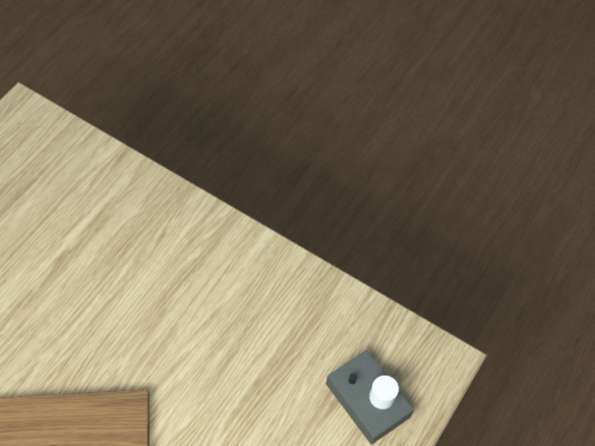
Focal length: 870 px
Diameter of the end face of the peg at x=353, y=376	0.8 centimeters
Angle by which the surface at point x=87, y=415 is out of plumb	90°
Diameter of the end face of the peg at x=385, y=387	2.5 centimeters
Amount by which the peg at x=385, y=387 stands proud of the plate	2.6 centimeters
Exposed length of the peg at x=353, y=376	1.0 centimeters
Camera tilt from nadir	30°
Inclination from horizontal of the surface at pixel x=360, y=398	0°
